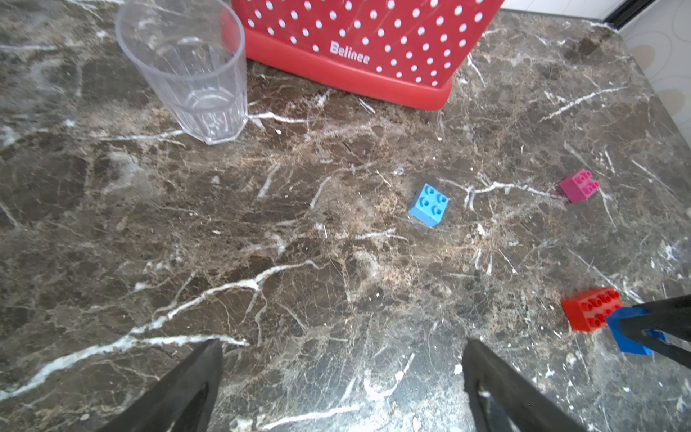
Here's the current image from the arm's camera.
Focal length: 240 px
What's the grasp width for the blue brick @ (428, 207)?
4 cm.
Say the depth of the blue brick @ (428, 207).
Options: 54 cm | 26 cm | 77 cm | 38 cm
26 cm
